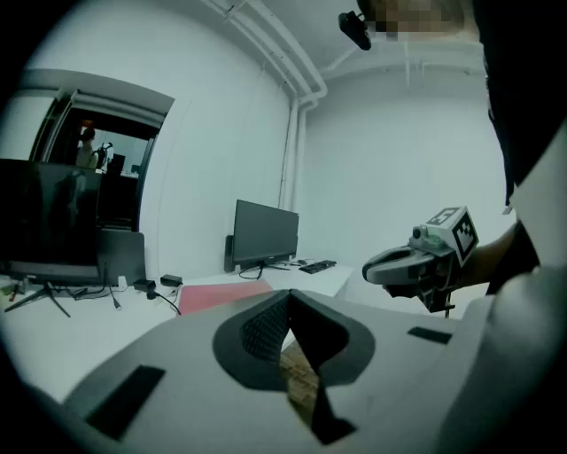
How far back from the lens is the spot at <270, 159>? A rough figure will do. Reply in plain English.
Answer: Roughly 4 ft from the viewpoint.
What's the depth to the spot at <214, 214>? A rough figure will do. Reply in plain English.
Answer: That's 3 ft.
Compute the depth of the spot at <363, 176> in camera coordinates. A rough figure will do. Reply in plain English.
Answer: Depth: 4 ft.
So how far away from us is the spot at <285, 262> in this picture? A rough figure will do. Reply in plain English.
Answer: It's about 4 ft away.
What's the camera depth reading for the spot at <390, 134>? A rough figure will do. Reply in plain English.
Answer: Looks like 3 ft.
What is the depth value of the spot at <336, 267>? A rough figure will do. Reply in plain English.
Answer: Depth: 4 ft.
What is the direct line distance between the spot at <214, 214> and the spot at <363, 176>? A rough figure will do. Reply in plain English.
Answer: Roughly 5 ft in a straight line.
